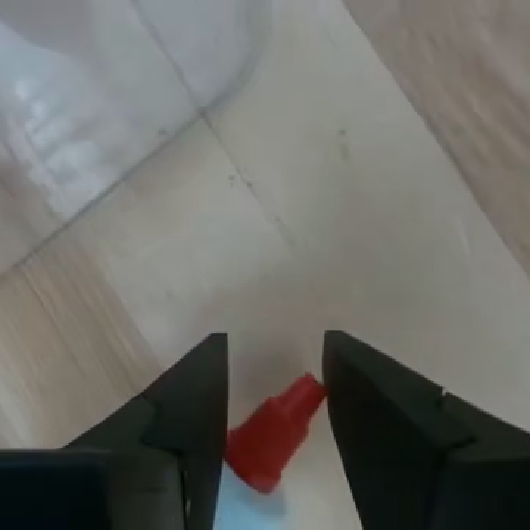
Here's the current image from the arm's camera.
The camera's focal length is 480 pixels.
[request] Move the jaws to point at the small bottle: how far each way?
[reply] 4 millimetres to the left / 19 millimetres down
